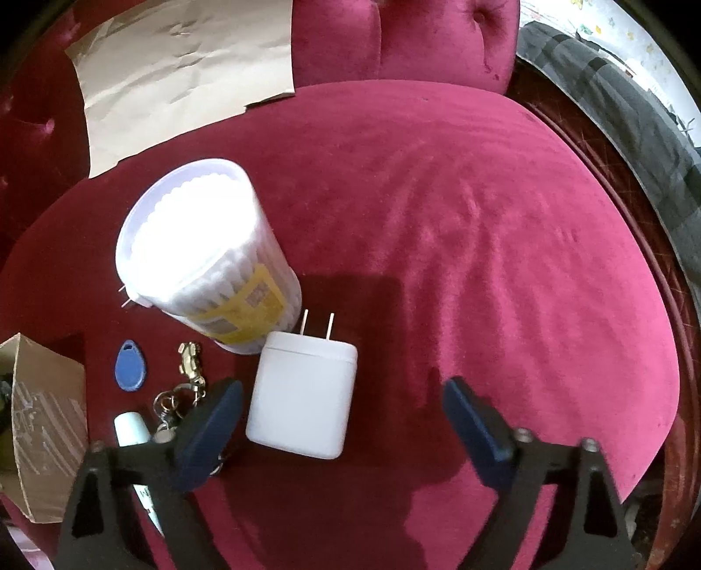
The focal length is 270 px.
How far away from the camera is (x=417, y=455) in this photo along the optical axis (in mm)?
118

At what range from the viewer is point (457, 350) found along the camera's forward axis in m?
0.139

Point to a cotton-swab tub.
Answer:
(206, 254)

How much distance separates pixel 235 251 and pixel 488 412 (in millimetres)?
97

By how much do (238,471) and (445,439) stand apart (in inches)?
4.28

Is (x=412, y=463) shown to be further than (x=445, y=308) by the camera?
No

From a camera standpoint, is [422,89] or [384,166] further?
[422,89]

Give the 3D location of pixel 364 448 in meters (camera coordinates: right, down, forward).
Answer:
(0.009, 0.071, 0.120)

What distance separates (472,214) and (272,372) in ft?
0.554

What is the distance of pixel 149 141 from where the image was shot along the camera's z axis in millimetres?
223

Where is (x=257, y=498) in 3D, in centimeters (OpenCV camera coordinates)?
(-4.5, 10.0, 10.7)

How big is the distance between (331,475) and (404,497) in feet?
0.129

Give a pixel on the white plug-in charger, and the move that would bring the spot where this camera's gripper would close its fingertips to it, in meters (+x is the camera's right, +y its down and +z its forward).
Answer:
(302, 395), offset (-0.019, 0.001, -0.023)

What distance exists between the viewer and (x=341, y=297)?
0.149 m

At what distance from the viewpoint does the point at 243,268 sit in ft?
0.260

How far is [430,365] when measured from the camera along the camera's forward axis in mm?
136

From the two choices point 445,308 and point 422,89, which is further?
point 422,89

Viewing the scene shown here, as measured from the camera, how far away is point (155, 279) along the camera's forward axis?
0.236 ft

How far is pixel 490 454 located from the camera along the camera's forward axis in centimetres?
6.4
